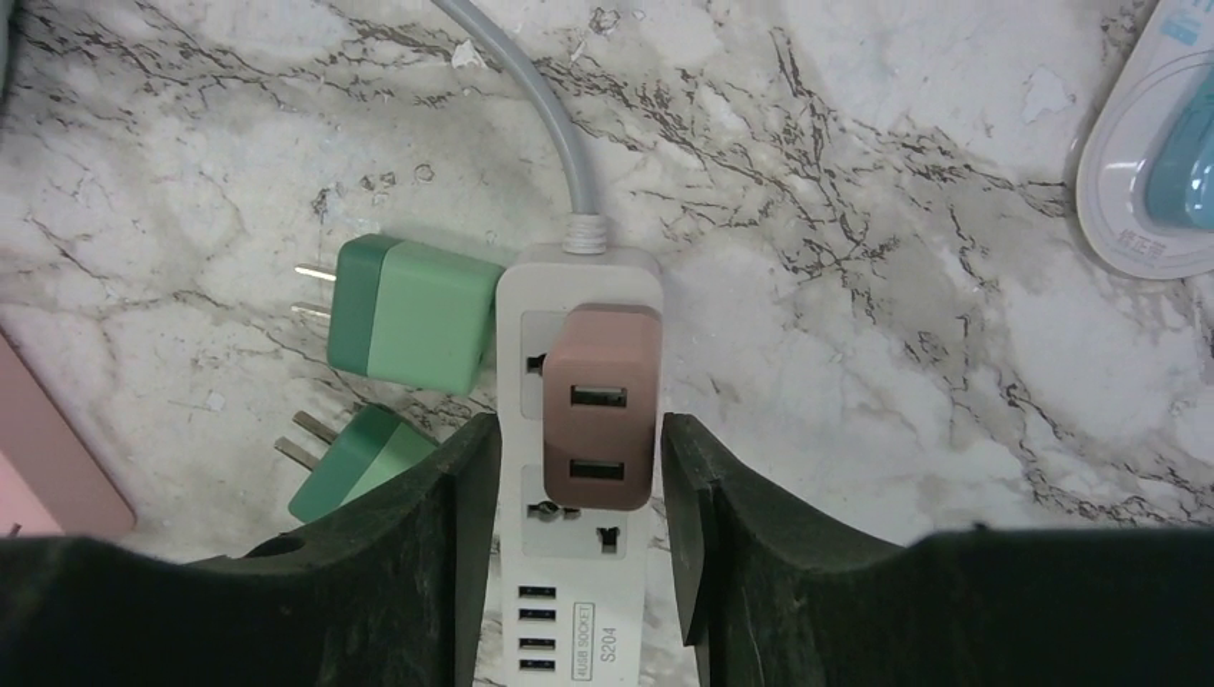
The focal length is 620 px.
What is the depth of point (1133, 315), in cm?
21.0
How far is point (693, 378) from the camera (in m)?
0.217
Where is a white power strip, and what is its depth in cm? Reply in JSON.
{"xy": [570, 550], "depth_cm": 20.4}
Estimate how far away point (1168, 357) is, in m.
0.214
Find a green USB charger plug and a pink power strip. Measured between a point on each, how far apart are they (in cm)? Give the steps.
Green USB charger plug: at (411, 314), depth ≈ 18.2 cm
Pink power strip: at (60, 500), depth ≈ 20.9 cm
Difference across the image ≈ 14.3 cm
Depth difference = 20.9 − 18.2 = 2.7 cm
Straight-line distance = √(difference across the image² + depth difference²) = √(14.3² + 2.7²) = 14.6 cm
